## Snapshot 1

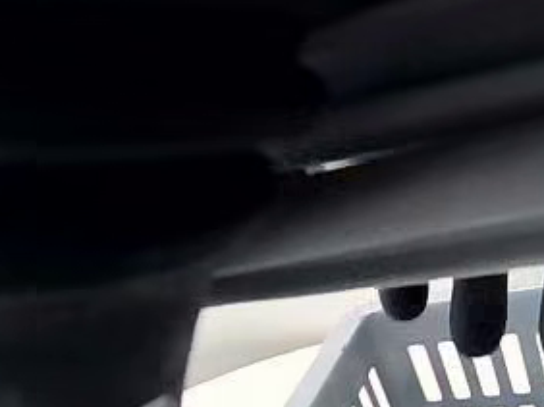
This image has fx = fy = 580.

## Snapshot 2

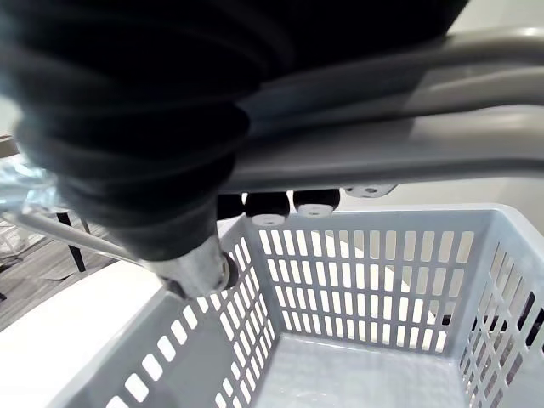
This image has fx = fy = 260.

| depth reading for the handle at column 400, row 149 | 5.6 centimeters |
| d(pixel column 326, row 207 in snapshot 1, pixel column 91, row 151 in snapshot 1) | 2.5 centimeters |
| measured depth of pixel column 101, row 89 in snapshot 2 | 4.3 centimeters |
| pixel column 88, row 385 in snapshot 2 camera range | 13.6 centimeters |
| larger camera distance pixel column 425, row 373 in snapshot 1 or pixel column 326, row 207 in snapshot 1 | Pixel column 425, row 373 in snapshot 1 |
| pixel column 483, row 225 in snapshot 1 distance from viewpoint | 5.9 centimeters |
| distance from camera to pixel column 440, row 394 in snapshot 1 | 27.5 centimeters |
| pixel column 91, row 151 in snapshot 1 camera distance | 5.7 centimeters |
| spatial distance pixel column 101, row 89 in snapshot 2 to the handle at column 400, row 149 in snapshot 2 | 5.9 centimeters |
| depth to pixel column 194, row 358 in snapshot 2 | 21.1 centimeters |
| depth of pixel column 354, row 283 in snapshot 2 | 27.7 centimeters |
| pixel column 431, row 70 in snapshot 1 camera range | 6.0 centimeters |
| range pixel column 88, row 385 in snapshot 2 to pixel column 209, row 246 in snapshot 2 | 12.4 centimeters |
